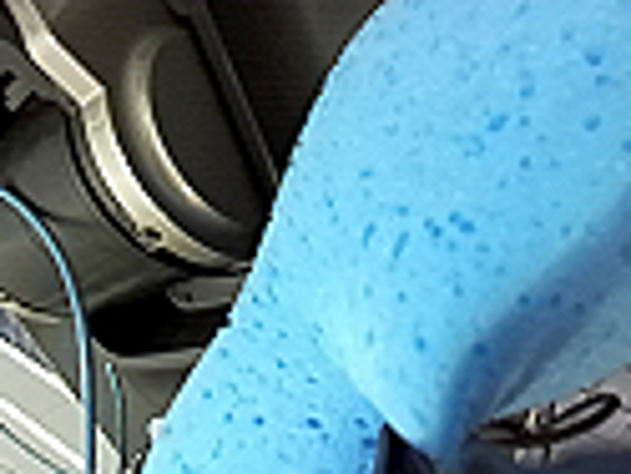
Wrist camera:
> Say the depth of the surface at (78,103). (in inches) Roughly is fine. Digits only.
7
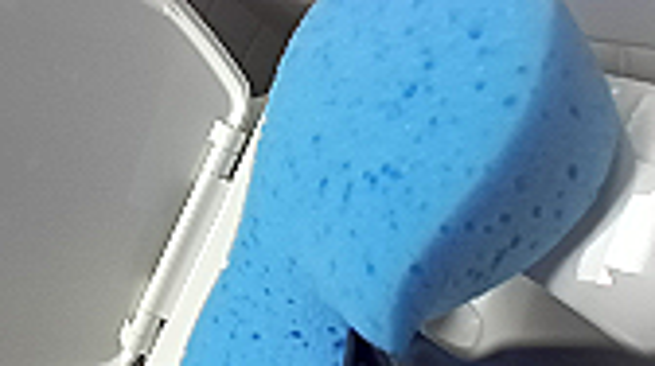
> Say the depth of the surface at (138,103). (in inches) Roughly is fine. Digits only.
10
